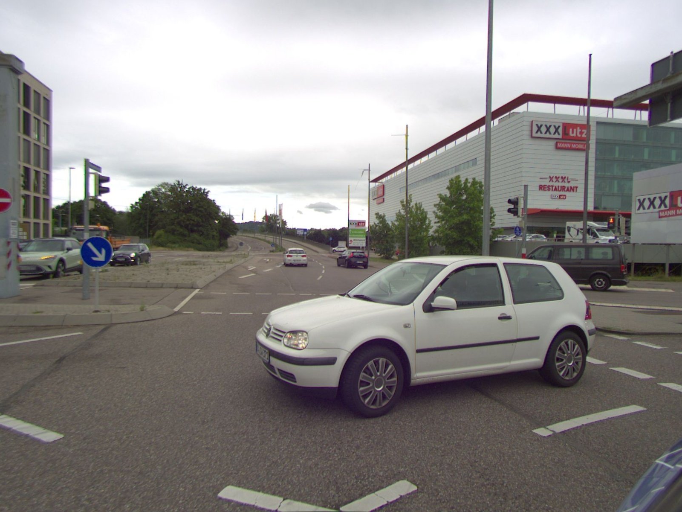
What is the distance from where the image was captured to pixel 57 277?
1435 centimetres

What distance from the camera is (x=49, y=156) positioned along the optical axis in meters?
61.6

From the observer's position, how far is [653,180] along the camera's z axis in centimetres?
2534

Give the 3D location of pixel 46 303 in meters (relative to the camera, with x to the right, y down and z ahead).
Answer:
(-6.12, 0.95, 8.63)

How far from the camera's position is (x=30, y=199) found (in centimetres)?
5637

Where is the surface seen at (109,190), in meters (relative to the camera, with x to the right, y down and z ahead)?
(-6.00, -1.64, 10.79)

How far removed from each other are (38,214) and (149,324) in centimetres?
6473

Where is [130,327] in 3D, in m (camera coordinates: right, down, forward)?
(-3.69, 1.21, 7.33)

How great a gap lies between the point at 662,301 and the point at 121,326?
1503cm

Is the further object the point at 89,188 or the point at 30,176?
the point at 30,176

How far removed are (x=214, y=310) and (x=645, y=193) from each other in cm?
2707

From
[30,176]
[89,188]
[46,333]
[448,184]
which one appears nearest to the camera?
[46,333]

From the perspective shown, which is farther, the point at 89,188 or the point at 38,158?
the point at 38,158

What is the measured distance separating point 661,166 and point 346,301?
91.6ft

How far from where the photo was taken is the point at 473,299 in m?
4.69

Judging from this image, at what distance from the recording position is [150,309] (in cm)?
846

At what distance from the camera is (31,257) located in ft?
51.0

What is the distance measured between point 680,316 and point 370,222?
51.2m

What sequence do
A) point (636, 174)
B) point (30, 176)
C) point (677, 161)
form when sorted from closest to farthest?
point (677, 161)
point (636, 174)
point (30, 176)

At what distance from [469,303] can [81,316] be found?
6913 mm

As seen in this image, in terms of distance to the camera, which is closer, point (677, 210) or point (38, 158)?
point (677, 210)

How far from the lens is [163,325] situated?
7.68 meters

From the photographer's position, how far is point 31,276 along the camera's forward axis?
1733cm
